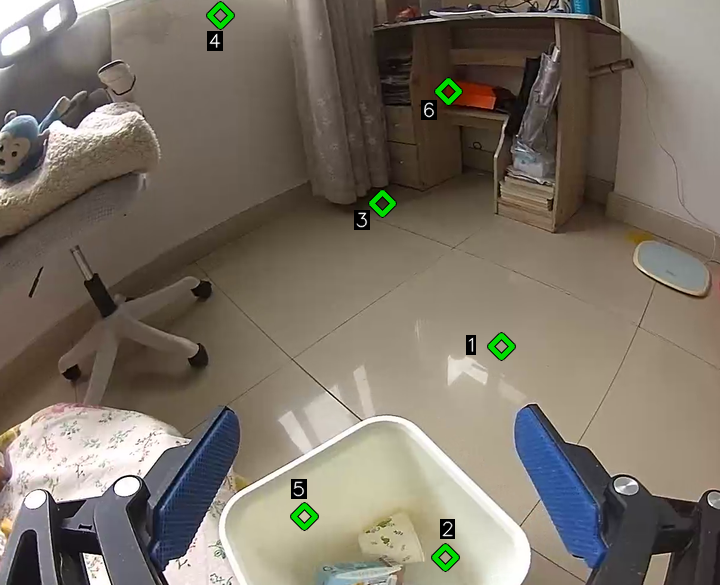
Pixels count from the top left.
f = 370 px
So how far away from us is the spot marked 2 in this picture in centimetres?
40.8 cm
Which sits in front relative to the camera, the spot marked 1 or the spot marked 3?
the spot marked 1
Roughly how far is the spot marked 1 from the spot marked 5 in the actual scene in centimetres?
56.3 cm
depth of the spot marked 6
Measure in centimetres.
132.3 cm
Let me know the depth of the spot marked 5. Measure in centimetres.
35.1 cm
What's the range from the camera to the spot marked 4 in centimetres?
100.1 cm
